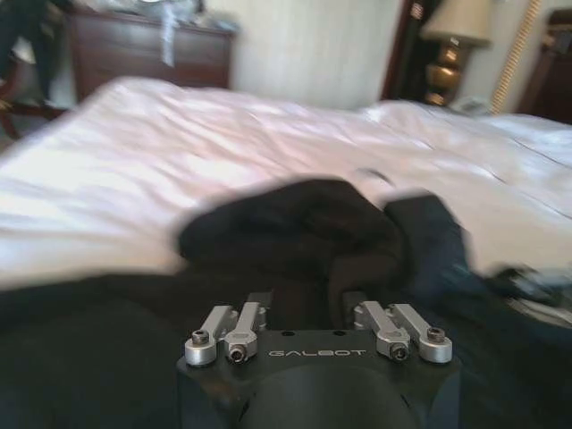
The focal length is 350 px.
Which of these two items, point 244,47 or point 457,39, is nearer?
point 457,39

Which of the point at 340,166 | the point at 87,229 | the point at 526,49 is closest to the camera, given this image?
the point at 87,229

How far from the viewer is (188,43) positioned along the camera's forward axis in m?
2.682

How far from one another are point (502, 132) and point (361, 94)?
8.564ft

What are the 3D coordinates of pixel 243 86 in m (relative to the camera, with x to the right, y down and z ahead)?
(-0.420, -1.273, 3.366)

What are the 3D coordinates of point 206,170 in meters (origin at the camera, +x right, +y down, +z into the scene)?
(-0.141, -0.086, 0.616)

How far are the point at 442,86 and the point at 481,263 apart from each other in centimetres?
226.9

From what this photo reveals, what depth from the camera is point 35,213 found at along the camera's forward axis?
419 millimetres

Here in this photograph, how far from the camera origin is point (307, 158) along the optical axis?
786 mm

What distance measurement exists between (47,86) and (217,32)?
124.7 cm

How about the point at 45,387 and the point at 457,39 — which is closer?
the point at 45,387

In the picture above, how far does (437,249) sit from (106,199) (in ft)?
1.388

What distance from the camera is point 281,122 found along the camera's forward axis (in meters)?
1.107

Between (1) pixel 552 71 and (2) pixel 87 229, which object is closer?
(2) pixel 87 229

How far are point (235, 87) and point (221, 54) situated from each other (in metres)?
0.577

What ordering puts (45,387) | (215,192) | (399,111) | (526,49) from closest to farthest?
(45,387) → (215,192) → (399,111) → (526,49)

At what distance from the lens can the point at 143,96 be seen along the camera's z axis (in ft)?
3.830

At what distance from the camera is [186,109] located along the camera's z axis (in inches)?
44.20

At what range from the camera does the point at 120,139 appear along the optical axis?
70.3cm

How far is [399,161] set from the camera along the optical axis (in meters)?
0.888

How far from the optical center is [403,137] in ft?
3.988

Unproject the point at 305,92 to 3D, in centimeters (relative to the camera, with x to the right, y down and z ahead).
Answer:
(17.8, -127.1, 353.2)

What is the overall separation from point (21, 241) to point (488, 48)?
9.151 ft
